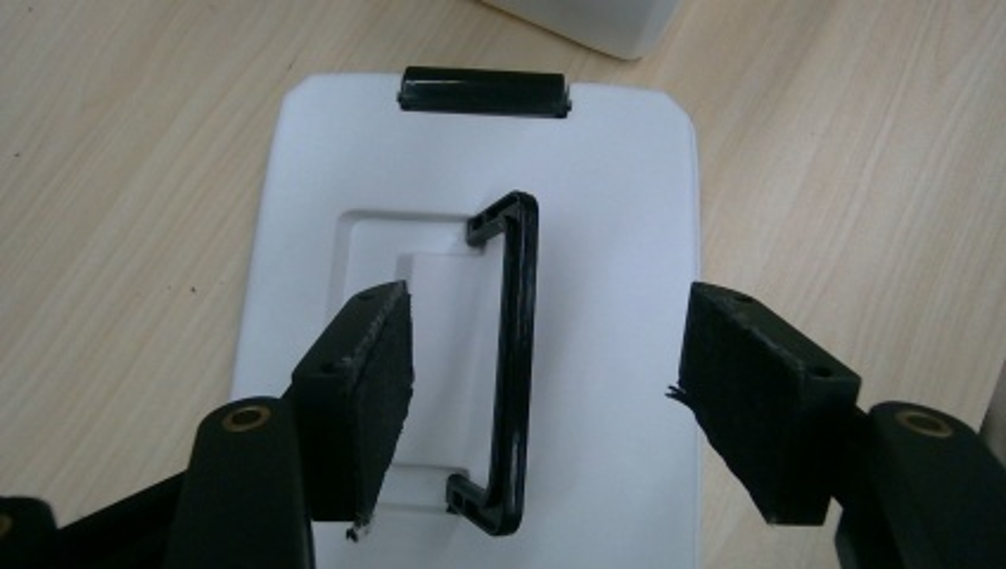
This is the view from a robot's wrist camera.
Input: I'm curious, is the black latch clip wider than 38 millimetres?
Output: no
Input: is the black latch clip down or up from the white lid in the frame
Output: up
